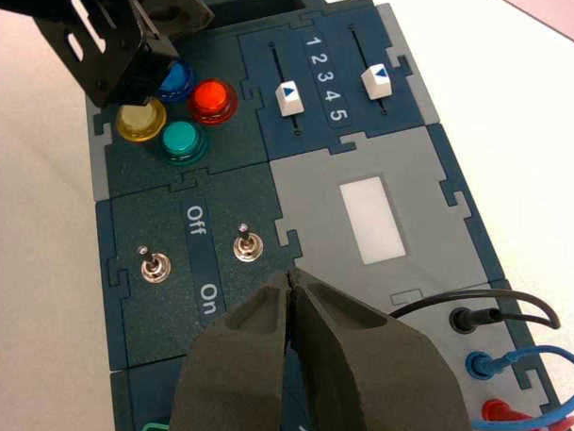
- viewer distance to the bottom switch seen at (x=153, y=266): 9 inches.
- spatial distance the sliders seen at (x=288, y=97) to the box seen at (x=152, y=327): 6 inches.
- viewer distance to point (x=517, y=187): 13 inches.
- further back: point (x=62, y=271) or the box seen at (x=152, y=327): Point (x=62, y=271).
